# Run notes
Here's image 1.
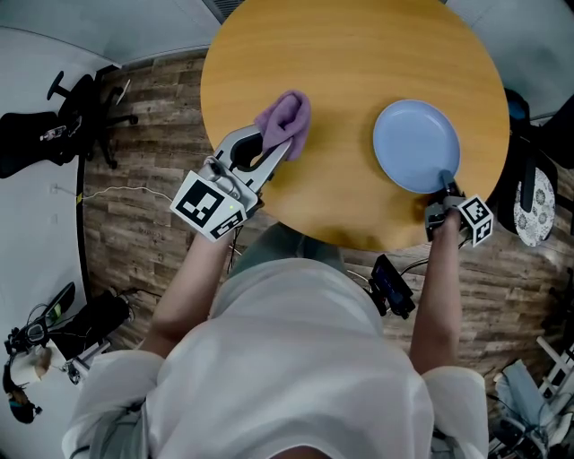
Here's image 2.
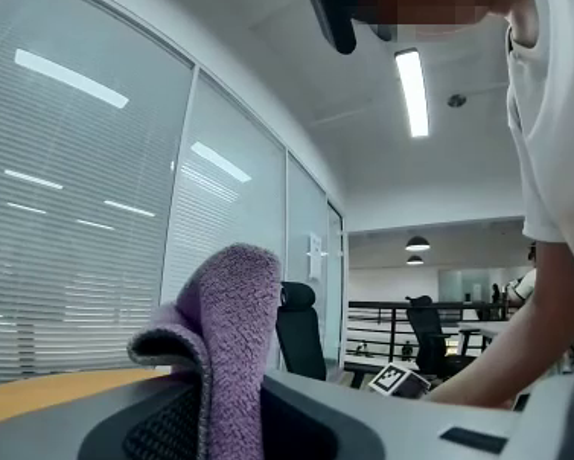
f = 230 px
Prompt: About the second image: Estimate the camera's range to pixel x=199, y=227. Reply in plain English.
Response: From the lens, pixel x=199, y=227 is about 43.4 inches away.

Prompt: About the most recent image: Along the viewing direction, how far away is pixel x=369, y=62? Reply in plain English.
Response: The distance between the camera and pixel x=369, y=62 comes out to 96.4 inches.

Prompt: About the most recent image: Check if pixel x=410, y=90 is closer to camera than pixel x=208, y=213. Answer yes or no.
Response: no

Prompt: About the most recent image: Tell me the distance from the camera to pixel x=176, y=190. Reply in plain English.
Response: The z-distance from the camera to pixel x=176, y=190 is 38.4 inches.

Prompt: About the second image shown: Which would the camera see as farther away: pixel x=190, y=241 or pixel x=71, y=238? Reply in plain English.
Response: Checking pixel x=190, y=241 against pixel x=71, y=238, the farther from the camera turns out to be pixel x=190, y=241.

